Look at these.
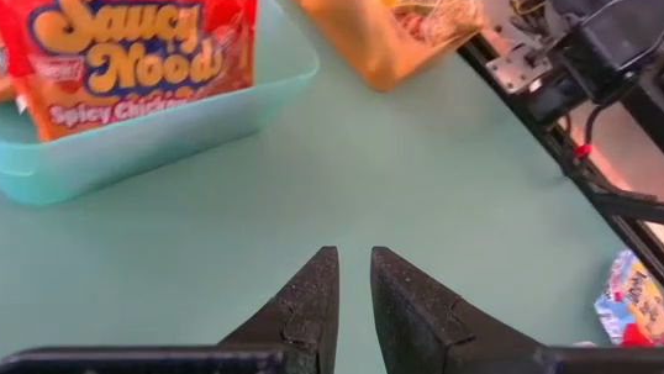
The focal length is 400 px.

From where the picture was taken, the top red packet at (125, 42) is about 0.183 m away.
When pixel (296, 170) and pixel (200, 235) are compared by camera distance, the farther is pixel (296, 170).
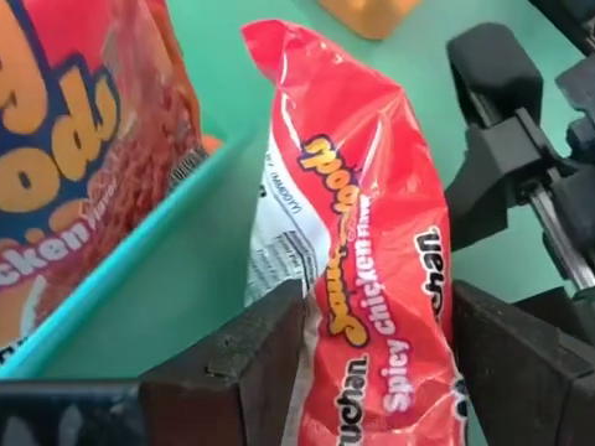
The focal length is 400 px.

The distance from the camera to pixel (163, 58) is 0.120 m.
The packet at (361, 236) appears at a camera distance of 0.095 m.
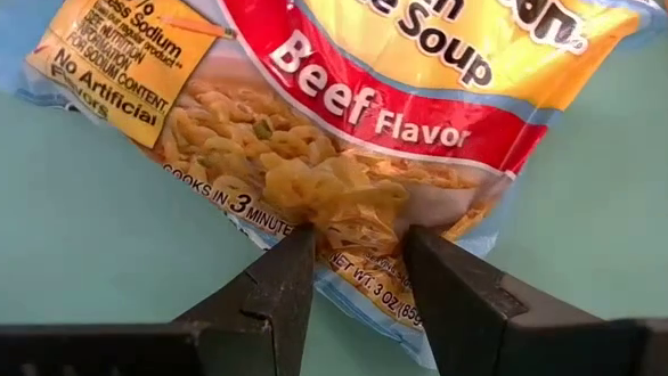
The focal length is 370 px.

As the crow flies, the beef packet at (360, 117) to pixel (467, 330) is 0.053 m.
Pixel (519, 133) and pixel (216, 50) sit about 0.078 m from each other.
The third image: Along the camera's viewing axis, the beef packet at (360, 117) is 0.091 m out.
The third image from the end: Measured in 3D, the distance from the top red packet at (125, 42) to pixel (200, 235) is 0.112 m.
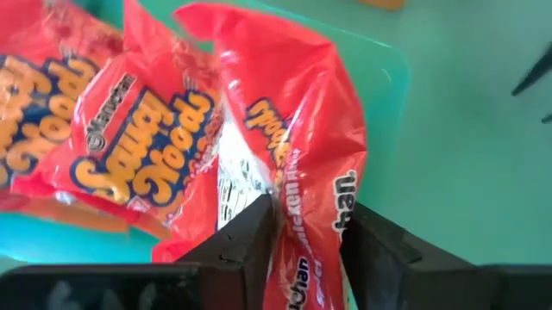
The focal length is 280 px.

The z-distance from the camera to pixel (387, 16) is 0.273 m.
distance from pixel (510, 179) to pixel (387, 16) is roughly 0.189 m
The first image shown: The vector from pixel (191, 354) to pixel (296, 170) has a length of 0.267 m.
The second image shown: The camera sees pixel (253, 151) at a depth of 0.186 m.
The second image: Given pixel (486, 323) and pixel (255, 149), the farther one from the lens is pixel (255, 149).
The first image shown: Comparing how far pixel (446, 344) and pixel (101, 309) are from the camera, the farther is pixel (101, 309).
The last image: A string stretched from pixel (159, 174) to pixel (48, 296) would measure 0.124 m.
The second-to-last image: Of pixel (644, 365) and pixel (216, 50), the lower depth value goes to pixel (644, 365).
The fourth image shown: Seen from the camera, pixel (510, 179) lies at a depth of 0.247 m.
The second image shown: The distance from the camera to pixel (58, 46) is 0.085 m.
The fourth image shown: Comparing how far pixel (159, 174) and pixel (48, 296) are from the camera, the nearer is pixel (48, 296).
